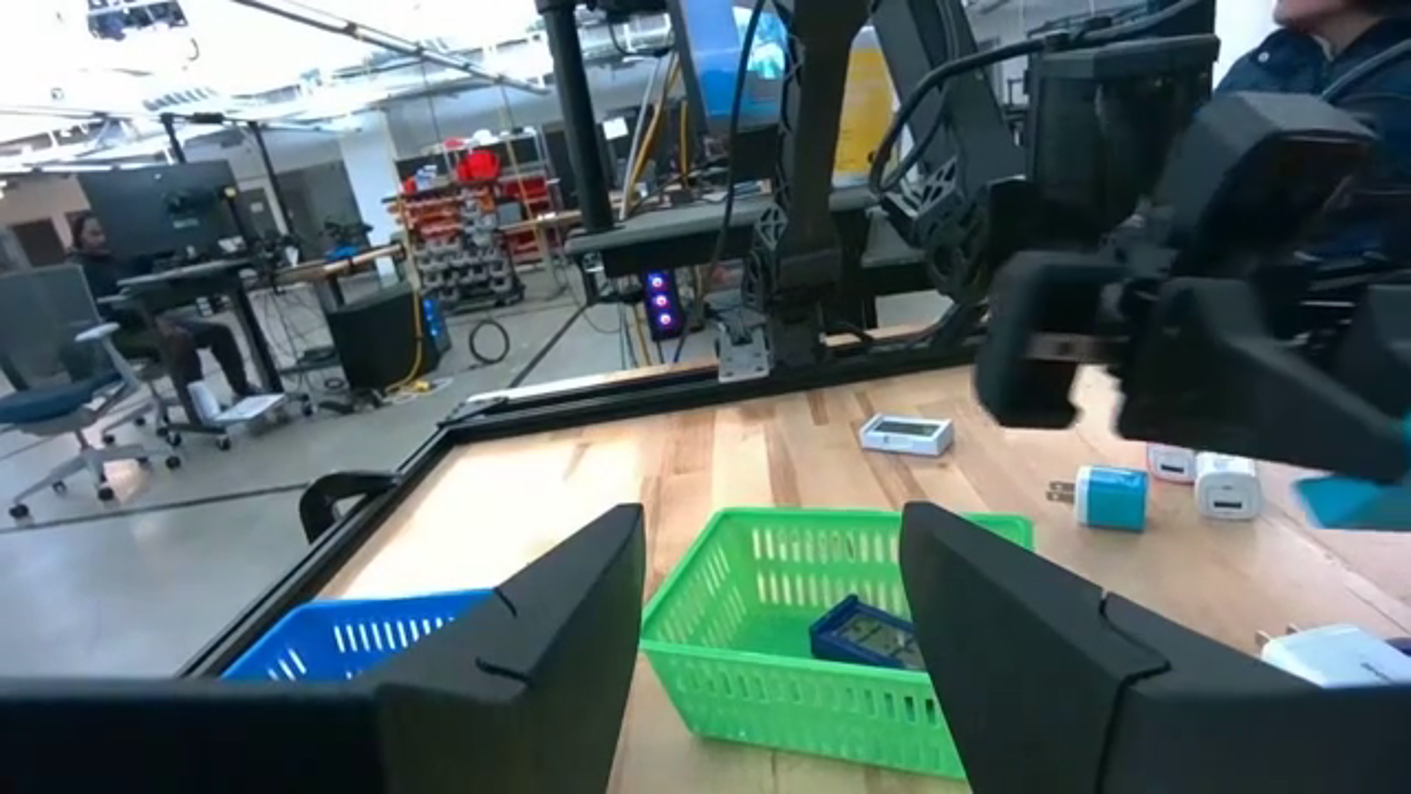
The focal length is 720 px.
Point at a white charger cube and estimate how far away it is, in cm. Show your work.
Pixel: (894, 433)
Endpoints: (860, 432), (950, 439)
Span in pixels = sqrt((950 - 860)**2 + (439 - 432)**2) = 90 px
Real span ~ 6.6 cm
Distance from the camera = focal length * real span / span in pixels = 720 * 6.6 / 90 = 52.8 cm
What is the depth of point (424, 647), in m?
0.063
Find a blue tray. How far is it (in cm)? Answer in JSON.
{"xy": [336, 636], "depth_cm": 34.8}
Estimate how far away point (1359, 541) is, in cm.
34.6
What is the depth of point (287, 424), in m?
4.129
